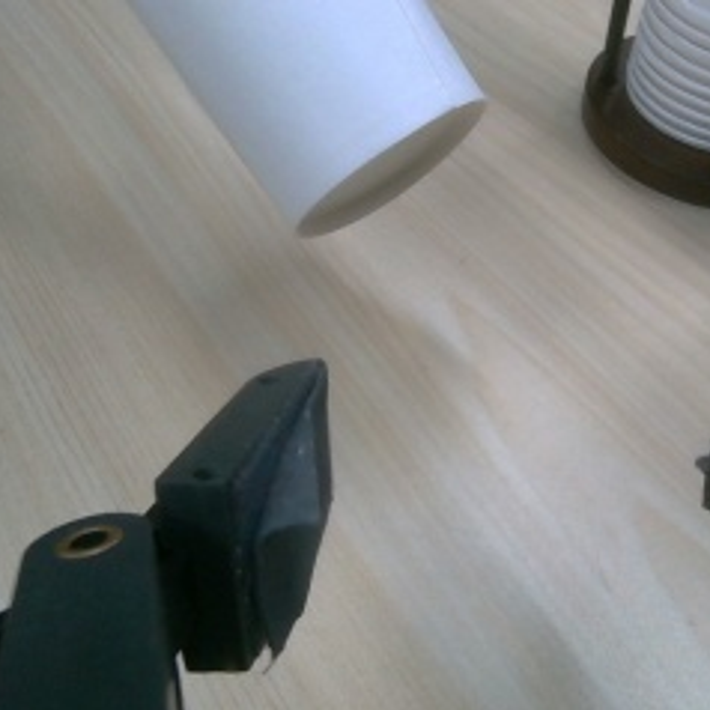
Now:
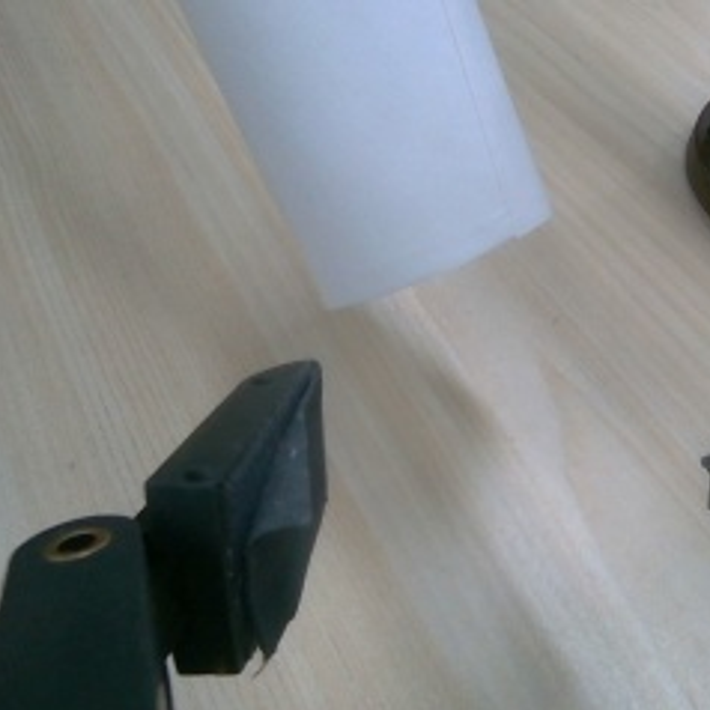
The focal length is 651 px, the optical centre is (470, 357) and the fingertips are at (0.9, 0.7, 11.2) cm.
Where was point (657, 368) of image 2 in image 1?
[563, 294]
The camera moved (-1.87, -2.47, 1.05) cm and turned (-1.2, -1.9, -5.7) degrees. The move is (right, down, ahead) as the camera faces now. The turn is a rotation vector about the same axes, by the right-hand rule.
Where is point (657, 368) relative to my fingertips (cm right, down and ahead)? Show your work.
Same point in image 1: (563, 294)
Lens distortion: small
Corrected for the turn = (563, 294) rotated by (1.2, 1.9, 5.7) degrees = (592, 291)
Parallax in y = 291 - 368 = -77 px
Pixels from centre = 291 - 357 = -66 px
Depth = (focal length × move down - pixels from centre × move ahead) / parallax = (651 × (-2.47) - (-66) × 1.05) / (-77) = (-1607.97 - (-69.3)) / (-77) = -1538.67 / (-77) = 20.0 cm
Right of the camera = (x - centre x) × depth / focal length = (657 - 470) × 20.0 / 651 = 5.7 cm
Down from the camera = (y - centre y) × depth / focal length = (368 - 357) × 20.0 / 651 = 0.3 cm
Offset = (right, down, depth) - fingertips = (5.7, 0.3, 20.0) - (0.9, 0.7, 11.2) = (4.8, -0.4, 8.8) cm
Between the fingers? no
